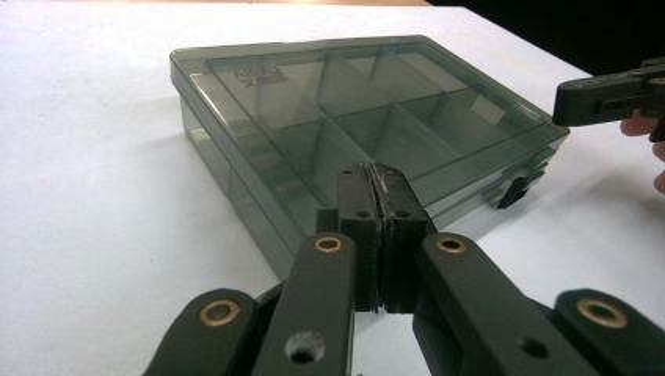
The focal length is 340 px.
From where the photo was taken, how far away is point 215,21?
0.31 meters

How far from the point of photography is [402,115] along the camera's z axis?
18.9 centimetres

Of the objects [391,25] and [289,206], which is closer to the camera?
[289,206]

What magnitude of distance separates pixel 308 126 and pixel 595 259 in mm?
194

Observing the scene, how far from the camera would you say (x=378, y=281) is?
0.263 ft

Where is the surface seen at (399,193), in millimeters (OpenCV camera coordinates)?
(17, 1, 88)

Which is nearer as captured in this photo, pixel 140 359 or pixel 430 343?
pixel 430 343

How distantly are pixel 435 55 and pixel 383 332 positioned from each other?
0.699 ft

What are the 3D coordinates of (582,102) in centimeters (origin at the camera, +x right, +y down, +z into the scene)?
(14.5, -5.0, 19.5)

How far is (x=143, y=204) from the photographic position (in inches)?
6.18

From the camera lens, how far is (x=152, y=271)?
0.14m

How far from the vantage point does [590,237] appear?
0.22m

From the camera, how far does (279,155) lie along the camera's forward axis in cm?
14.5

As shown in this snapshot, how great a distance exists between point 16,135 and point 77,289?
3.88 inches

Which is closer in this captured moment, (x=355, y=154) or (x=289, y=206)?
(x=289, y=206)

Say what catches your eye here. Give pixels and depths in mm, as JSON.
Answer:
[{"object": "box", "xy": [345, 101], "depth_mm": 187}]

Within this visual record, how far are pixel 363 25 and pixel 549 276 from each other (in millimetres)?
333

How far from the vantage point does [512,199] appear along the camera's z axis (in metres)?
0.21
